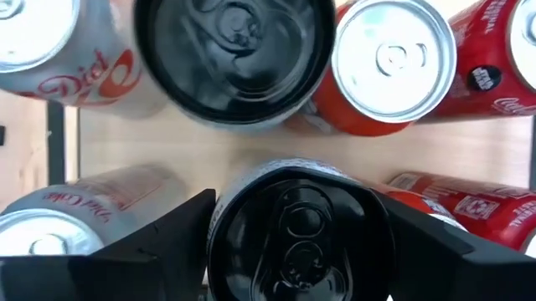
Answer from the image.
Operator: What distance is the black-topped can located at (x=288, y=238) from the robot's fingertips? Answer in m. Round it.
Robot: The gap from the gripper tips to the black-topped can located at (x=288, y=238) is around 0.03 m.
